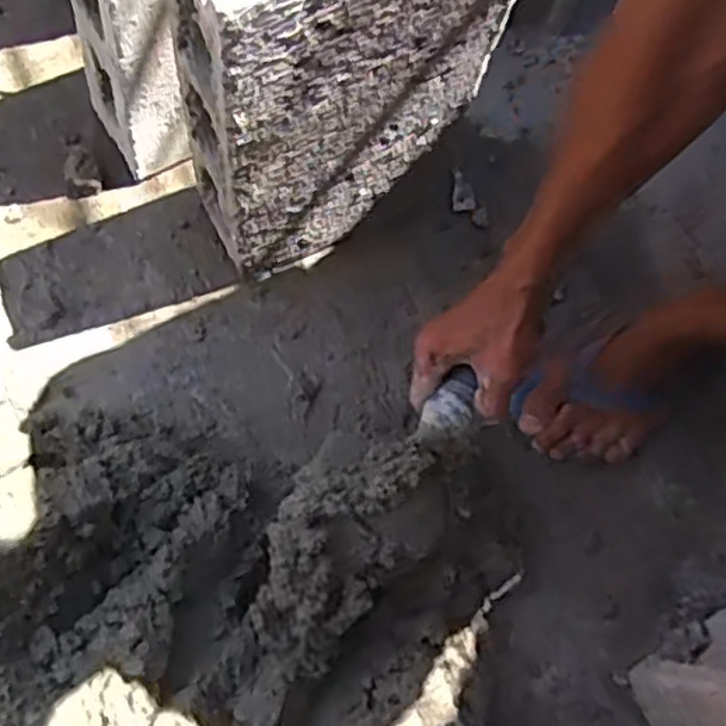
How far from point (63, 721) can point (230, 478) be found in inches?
8.29

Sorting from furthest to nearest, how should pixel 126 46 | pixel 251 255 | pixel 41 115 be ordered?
pixel 41 115, pixel 251 255, pixel 126 46

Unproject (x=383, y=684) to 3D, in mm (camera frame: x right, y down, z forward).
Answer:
(12, 220, 608)

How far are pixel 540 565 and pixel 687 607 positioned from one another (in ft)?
0.409

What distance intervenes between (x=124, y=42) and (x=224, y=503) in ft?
1.195

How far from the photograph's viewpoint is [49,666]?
55.4 cm

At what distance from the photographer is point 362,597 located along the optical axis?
0.587 meters

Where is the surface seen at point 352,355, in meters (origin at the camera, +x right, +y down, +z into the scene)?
(-0.010, -0.008, 0.753)

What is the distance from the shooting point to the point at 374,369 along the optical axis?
751mm

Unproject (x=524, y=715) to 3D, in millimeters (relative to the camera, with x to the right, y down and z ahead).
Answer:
(121, 265, 684)

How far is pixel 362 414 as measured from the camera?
739 mm

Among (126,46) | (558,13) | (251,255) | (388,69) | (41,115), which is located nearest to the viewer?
(388,69)

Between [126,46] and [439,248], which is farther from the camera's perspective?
[439,248]

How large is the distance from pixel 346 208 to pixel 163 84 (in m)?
0.186

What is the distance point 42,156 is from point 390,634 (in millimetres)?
529

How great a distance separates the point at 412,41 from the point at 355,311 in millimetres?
302

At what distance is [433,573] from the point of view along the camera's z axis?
66.5 centimetres

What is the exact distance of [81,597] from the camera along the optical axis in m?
0.600

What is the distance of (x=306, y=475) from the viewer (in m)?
0.590

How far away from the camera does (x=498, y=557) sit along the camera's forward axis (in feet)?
2.292

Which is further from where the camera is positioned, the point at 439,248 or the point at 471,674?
the point at 439,248

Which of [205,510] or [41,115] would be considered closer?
[205,510]

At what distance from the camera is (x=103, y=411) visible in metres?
0.707
